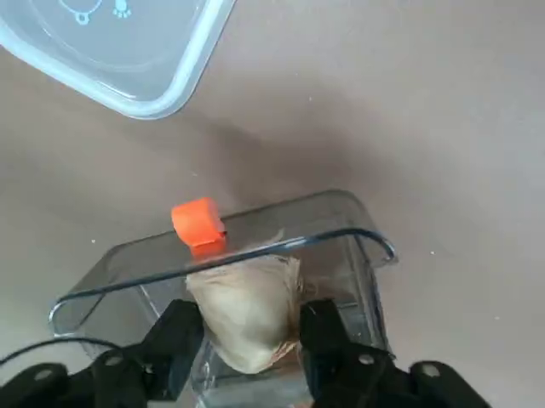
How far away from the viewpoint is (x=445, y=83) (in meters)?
0.17

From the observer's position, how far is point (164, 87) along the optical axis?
176 mm

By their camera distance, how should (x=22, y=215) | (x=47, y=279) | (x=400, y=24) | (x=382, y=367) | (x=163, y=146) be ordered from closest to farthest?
1. (x=382, y=367)
2. (x=400, y=24)
3. (x=163, y=146)
4. (x=22, y=215)
5. (x=47, y=279)

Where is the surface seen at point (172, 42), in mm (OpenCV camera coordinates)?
(-52, -84, 167)

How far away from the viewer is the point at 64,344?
26.6 centimetres

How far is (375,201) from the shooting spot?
7.95 inches

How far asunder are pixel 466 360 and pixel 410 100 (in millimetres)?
212

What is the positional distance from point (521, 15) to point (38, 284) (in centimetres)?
33.8

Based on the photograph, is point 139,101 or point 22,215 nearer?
point 139,101

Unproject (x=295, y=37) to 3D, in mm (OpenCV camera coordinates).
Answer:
(10, -86, 165)

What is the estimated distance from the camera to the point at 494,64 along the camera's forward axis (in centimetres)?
16.6

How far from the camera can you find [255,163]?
0.19 meters

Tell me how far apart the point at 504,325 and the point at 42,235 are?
33.5cm

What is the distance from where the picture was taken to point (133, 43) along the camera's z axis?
167 mm

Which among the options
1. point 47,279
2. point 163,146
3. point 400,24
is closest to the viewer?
point 400,24

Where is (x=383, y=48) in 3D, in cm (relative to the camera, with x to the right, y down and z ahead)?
(5.5, -8.0, 16.5)

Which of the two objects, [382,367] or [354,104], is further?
[354,104]

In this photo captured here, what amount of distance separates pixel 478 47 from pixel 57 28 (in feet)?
0.70

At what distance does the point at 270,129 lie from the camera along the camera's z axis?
0.608 feet

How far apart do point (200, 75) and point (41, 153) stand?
11.0cm

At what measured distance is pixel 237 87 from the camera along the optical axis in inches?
6.92

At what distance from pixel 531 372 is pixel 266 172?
0.878ft

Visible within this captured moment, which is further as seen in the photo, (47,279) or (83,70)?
(47,279)
